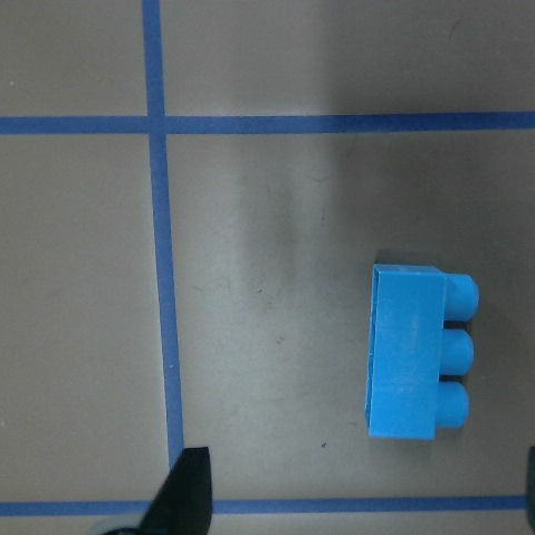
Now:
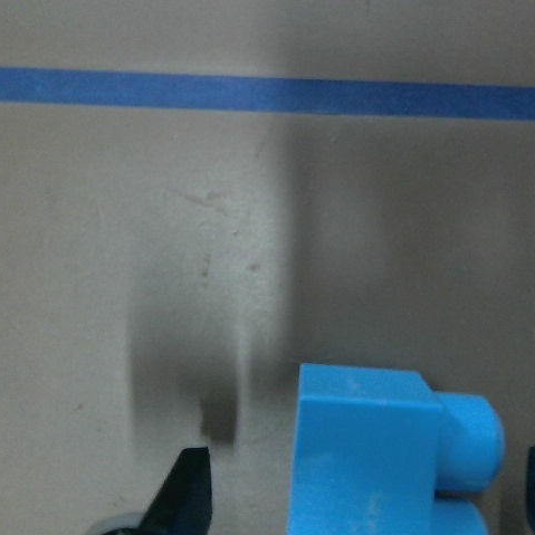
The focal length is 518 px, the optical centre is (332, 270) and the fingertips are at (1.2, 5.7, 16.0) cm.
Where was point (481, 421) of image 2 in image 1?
[468, 286]
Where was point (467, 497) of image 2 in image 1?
[461, 327]
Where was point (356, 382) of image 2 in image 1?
[403, 268]
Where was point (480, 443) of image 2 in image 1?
[467, 296]
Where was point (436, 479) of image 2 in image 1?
[445, 314]
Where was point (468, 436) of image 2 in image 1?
[461, 292]
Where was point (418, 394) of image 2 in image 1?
[434, 272]
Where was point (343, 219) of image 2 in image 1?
[383, 188]
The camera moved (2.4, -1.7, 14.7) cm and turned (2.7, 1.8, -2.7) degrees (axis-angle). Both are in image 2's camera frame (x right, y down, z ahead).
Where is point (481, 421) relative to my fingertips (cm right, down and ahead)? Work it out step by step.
Same point in image 1: (468, 286)
Lens distortion: small
Without the rotation = (468, 286) rotated by (-2.7, -1.8, 2.7) degrees = (450, 316)
Disparity in y = 316 - 421 = -105 px
Pixels from centre = 316 - 270 = 46 px
Depth = (focal length * move down - pixels from centre * move ahead) / disparity = (518 * (-1.7) - 46 * 14.7) / (-105) = (-880.6 - 676.2) / (-105) = -1556.8 / (-105) = 14.8 cm
Right of the camera = (x - centre x) * depth / focal length = (481 - 332) * 14.8 / 518 = 4.3 cm
Down from the camera = (y - centre y) * depth / focal length = (421 - 270) * 14.8 / 518 = 4.3 cm
From the fingertips = (right, down, depth) - fingertips = (4.3, 4.3, 14.8) - (1.2, 5.7, 16.0) = (3.1, -1.4, -1.2) cm
Between the fingers? maybe
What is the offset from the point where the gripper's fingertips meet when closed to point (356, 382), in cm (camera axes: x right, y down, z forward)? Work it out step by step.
Same point in image 1: (403, 268)
Lens distortion: small
Without the rotation = (403, 268) rotated by (-2.7, -1.8, 2.7) degrees = (386, 295)
Disparity in y = 295 - 382 = -87 px
Pixels from centre = 295 - 270 = 25 px
Depth = (focal length * move down - pixels from centre * move ahead) / disparity = (518 * (-1.7) - 25 * 14.7) / (-87) = (-880.6 - 367.5) / (-87) = -1248.1 / (-87) = 14.3 cm
Right of the camera = (x - centre x) * depth / focal length = (356 - 332) * 14.3 / 518 = 0.7 cm
Down from the camera = (y - centre y) * depth / focal length = (382 - 270) * 14.3 / 518 = 3.1 cm
From the fingertips = (right, down, depth) - fingertips = (0.7, 3.1, 14.3) - (1.2, 5.7, 16.0) = (-0.5, -2.6, -1.7) cm
Between the fingers? no
